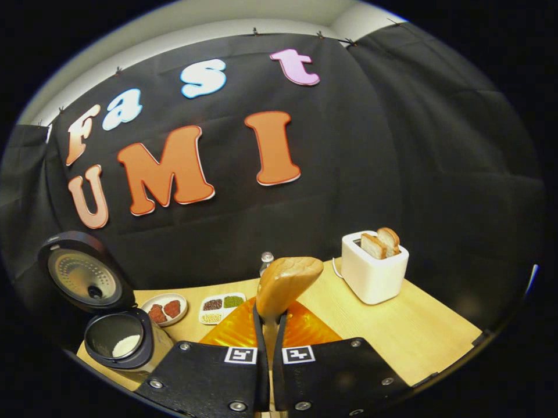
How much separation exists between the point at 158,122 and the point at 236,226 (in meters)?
0.547

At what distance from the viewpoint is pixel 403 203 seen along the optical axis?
2.283 ft

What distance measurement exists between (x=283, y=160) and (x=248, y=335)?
613 millimetres

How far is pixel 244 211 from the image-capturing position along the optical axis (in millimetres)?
641

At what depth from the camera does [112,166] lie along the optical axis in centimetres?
49.1

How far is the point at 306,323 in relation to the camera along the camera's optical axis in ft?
0.303

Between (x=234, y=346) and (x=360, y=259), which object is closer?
(x=234, y=346)

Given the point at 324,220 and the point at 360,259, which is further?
the point at 324,220

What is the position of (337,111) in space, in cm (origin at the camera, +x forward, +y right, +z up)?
(61.6, 24.2, 44.2)

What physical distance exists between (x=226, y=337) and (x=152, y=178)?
660 mm

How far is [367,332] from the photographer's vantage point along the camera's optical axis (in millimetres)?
298

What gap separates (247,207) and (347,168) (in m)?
0.415

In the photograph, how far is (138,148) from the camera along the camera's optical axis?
503mm

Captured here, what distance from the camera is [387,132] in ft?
2.163

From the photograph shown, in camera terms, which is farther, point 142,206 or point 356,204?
point 356,204

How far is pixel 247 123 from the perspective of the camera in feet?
1.894

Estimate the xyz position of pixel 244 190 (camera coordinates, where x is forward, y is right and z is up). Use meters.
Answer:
(0.627, -0.117, 0.074)
